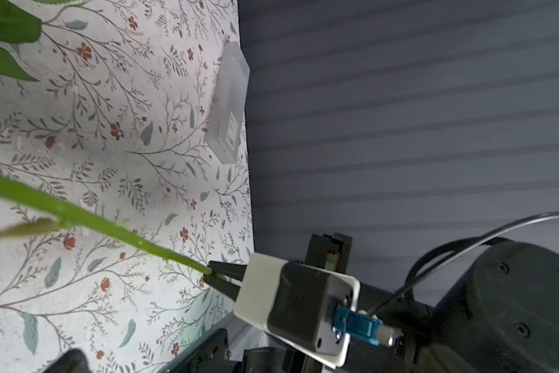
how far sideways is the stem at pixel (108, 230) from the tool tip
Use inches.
left 5.4
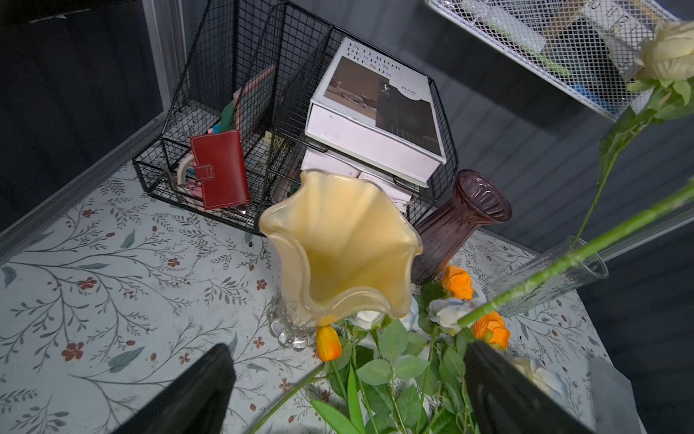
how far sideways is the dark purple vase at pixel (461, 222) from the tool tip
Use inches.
right 7.1
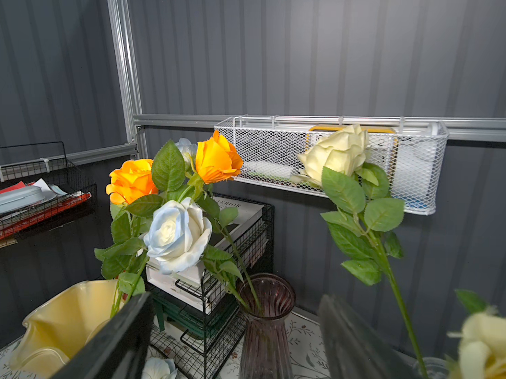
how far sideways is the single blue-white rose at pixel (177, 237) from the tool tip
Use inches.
left 2.7
